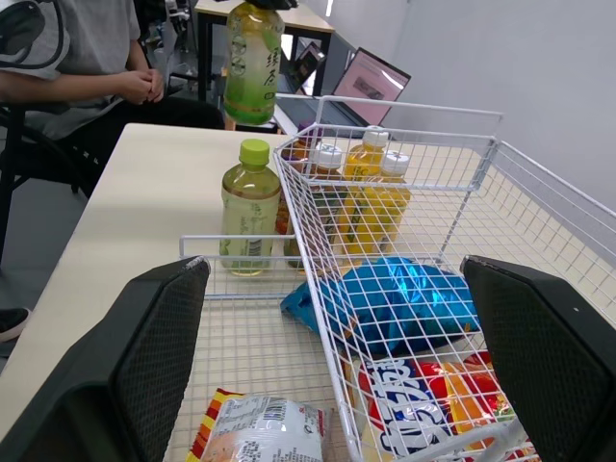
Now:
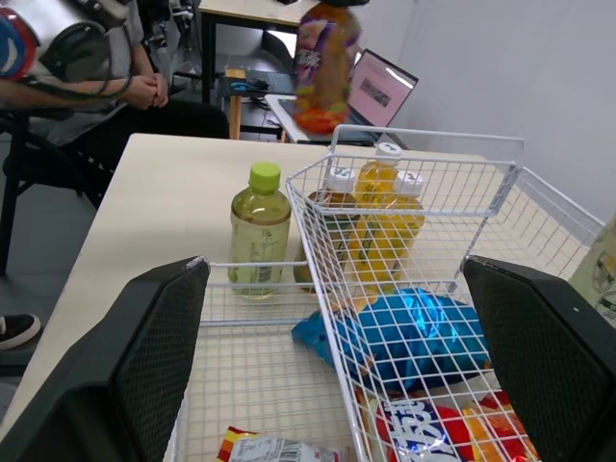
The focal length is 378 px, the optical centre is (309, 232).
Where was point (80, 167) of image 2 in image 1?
[75, 162]
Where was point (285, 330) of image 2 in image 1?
[274, 304]
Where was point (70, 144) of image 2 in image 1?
[66, 139]
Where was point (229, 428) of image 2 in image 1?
[217, 390]
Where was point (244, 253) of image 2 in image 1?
[235, 228]
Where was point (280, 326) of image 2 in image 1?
[269, 300]
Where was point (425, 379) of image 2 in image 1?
[409, 341]
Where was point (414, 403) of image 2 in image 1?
[396, 360]
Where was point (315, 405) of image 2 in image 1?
[302, 372]
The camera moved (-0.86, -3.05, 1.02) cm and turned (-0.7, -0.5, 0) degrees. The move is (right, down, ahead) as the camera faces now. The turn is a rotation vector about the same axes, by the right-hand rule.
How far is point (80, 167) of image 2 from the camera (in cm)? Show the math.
Match in image 1: (75, 162)
Lens distortion: small
Corrected for the turn = (75, 162) rotated by (0.7, 0.5, 0) degrees = (79, 158)
Shift in y = 158 - 167 = -9 px, too small to triangulate
Depth ≈ 106.3 cm
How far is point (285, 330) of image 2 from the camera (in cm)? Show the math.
Match in image 1: (274, 304)
Lens distortion: small
Corrected for the turn = (274, 304) rotated by (0.7, 0.5, 0) degrees = (277, 299)
Shift in y = 299 - 330 = -31 px
Pixels from centre = 299 - 232 = 67 px
Depth = (focal length × move down - pixels from centre × move ahead) / shift = (378 × (-3.05) - 67 × 1.02) / (-31) = (-1152.9 - 68.34) / (-31) = -1221.24 / (-31) = 39.4 cm
